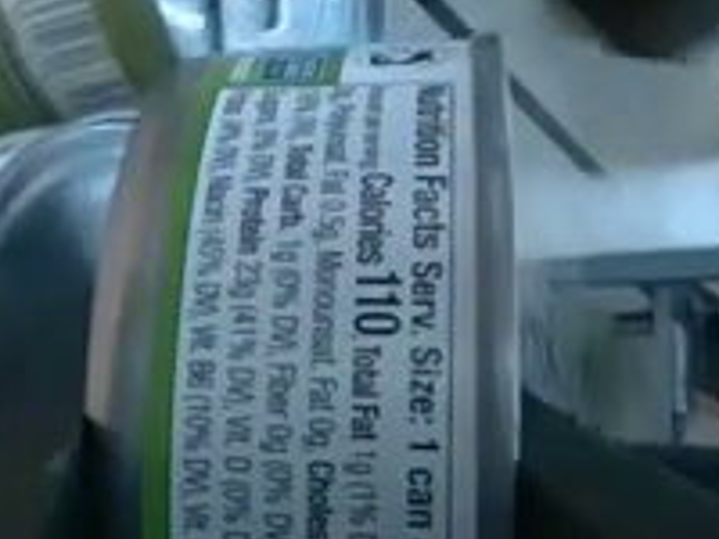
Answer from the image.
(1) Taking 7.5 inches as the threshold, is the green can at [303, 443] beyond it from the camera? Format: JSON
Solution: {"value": false}
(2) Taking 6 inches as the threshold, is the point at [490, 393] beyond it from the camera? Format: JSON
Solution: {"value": false}
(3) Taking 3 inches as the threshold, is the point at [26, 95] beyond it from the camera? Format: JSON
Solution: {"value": true}
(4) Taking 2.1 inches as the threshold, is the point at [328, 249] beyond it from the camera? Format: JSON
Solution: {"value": true}
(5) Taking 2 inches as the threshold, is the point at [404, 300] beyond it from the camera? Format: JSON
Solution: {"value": true}
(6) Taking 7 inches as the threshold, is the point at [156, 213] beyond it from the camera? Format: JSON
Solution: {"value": false}
